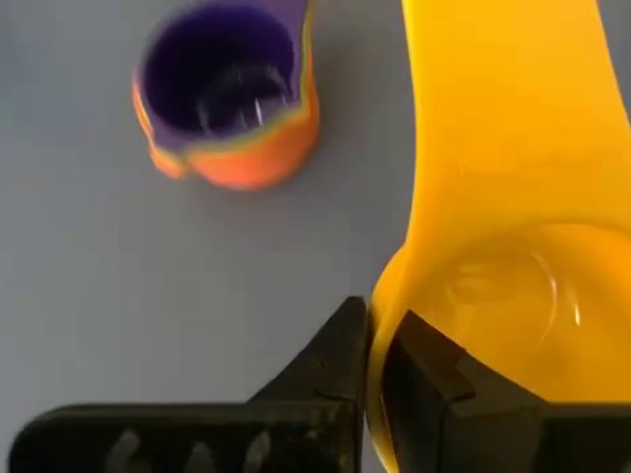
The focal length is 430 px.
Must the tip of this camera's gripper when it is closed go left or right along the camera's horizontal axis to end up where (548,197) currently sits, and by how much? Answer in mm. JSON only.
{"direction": "right", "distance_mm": 34}

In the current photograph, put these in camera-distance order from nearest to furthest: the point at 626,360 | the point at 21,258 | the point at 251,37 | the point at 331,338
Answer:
the point at 331,338, the point at 626,360, the point at 251,37, the point at 21,258

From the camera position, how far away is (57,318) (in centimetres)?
23.0

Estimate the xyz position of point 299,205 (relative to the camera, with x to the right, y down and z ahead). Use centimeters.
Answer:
(-0.8, -1.6, 22.0)

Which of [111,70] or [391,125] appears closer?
[391,125]

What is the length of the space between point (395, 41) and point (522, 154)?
17.0cm

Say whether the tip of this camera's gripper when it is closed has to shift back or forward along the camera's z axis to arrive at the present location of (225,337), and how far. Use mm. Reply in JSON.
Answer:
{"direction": "forward", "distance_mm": 103}

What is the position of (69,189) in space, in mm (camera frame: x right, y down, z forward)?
(-141, -27, 247)

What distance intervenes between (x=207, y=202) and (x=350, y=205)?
3.03 inches

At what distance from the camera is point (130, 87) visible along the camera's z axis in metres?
0.256

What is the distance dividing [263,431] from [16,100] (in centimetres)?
31.2

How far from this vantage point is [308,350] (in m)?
0.075

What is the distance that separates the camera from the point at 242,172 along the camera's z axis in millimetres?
194

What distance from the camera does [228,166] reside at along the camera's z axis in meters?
0.185

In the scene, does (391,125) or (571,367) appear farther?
(391,125)

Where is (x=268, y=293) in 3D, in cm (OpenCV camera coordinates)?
(-2.3, 2.8, 21.3)

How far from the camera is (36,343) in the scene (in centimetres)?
22.9

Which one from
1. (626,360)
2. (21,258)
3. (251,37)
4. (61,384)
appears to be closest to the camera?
(626,360)

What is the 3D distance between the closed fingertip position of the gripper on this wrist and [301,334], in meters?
0.102

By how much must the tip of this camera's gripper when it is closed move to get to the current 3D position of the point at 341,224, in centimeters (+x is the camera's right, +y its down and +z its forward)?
(-0.1, -2.6, 10.5)

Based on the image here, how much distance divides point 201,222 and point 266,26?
0.101 meters

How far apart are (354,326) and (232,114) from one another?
6.30 inches

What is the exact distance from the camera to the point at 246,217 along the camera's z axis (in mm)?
224

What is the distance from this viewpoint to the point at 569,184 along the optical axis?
0.285 ft

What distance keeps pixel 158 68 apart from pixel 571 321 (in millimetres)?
184

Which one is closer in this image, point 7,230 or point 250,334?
point 250,334

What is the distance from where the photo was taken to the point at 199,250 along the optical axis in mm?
225
